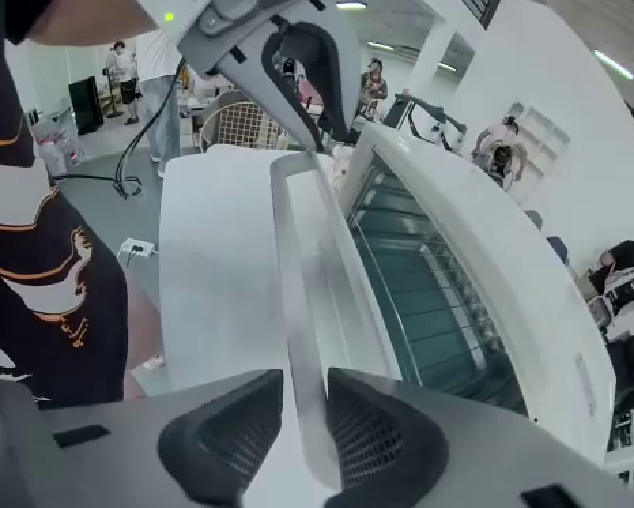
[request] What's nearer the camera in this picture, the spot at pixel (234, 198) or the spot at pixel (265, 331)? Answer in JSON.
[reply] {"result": "spot at pixel (265, 331)"}
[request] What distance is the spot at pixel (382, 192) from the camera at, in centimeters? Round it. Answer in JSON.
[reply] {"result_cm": 31}
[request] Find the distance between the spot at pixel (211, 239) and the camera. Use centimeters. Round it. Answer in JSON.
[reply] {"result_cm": 39}
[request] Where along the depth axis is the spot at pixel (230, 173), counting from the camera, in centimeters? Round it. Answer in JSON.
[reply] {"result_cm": 54}
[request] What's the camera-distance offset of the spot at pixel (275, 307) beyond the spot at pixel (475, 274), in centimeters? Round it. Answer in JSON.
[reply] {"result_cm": 21}
